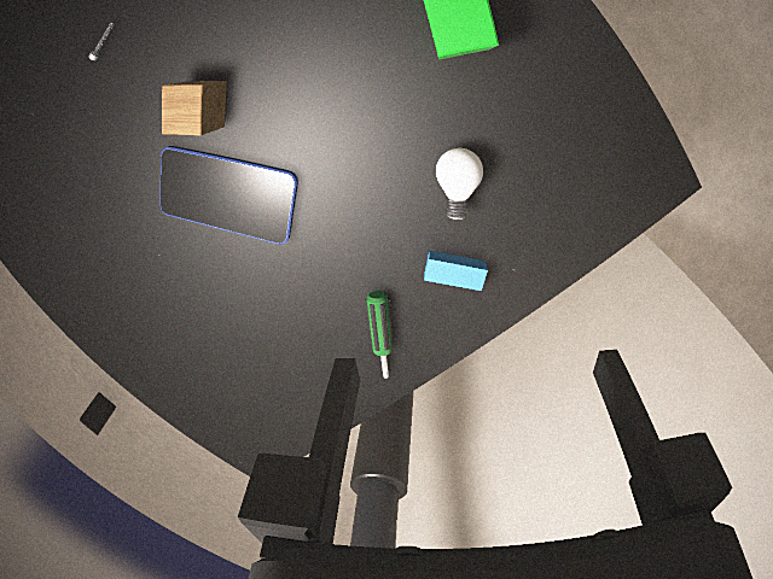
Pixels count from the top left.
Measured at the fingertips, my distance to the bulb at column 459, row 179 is 20.4 centimeters.
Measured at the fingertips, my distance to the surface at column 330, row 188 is 26.6 centimeters.
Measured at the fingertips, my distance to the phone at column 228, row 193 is 31.3 centimeters.
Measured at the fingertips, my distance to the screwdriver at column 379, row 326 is 27.5 centimeters.
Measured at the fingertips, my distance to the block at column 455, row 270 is 24.0 centimeters.
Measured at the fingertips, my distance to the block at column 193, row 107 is 29.8 centimeters.
